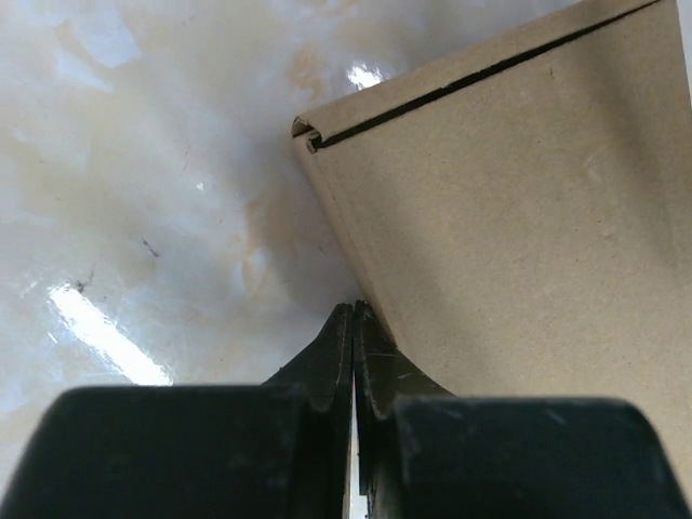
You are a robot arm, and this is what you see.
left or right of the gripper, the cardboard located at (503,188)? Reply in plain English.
Relative to the gripper, the cardboard is on the right.
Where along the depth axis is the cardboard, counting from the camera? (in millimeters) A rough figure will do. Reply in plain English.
The camera sees the cardboard at a depth of 99 mm.
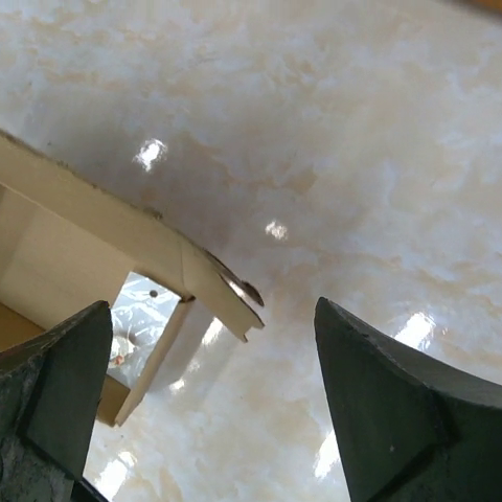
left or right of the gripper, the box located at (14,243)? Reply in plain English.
Relative to the gripper, the box located at (14,243) is on the left.
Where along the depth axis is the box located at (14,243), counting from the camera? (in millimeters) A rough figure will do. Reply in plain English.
The camera sees the box located at (14,243) at a depth of 328 mm.
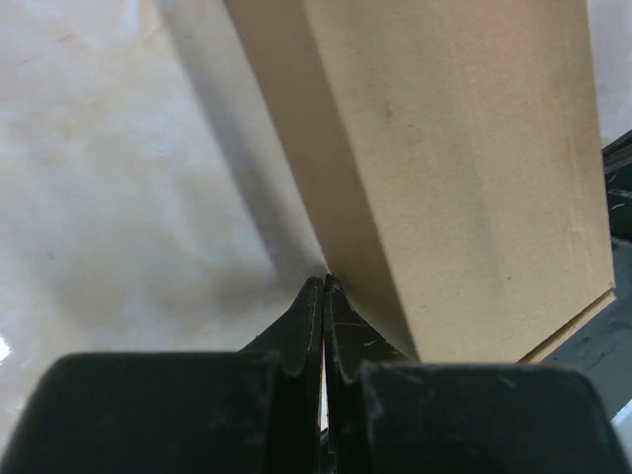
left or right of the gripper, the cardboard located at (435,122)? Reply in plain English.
Relative to the gripper, the cardboard is on the right.
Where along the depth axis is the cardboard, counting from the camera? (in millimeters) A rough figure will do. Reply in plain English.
The camera sees the cardboard at a depth of 101 mm.
